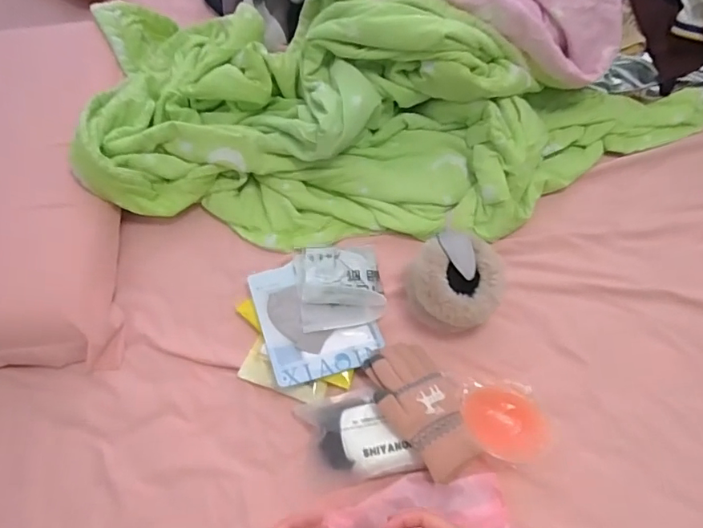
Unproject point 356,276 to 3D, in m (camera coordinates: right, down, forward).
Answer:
(0.008, 0.021, 0.824)

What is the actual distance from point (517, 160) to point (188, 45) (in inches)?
27.57

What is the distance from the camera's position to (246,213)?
0.909 meters

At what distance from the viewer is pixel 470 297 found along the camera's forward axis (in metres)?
0.718

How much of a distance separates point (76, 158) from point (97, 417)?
41.4 centimetres

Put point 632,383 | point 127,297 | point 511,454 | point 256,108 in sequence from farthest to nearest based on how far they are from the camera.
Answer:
point 256,108
point 127,297
point 632,383
point 511,454

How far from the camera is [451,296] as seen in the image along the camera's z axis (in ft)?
2.318

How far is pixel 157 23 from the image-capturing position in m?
1.082

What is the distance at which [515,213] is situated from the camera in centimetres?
83.6

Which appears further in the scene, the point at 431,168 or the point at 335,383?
the point at 431,168

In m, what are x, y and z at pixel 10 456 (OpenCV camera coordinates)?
(-0.524, 0.296, 0.759)

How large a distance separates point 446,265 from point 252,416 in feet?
1.225

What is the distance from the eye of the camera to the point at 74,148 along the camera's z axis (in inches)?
31.72

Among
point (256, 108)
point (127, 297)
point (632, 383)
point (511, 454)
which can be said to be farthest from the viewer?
point (256, 108)

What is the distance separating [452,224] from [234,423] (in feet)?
1.575

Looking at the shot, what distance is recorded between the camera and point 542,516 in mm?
665

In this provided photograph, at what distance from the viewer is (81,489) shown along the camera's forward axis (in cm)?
73.6

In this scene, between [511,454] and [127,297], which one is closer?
[511,454]

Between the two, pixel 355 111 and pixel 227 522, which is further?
pixel 355 111

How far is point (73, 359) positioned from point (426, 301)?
22.33 inches

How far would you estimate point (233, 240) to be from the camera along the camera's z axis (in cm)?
89.2

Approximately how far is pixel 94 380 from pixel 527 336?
2.285 feet

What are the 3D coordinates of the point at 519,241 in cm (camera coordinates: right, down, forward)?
(28.3, -3.8, 84.1)
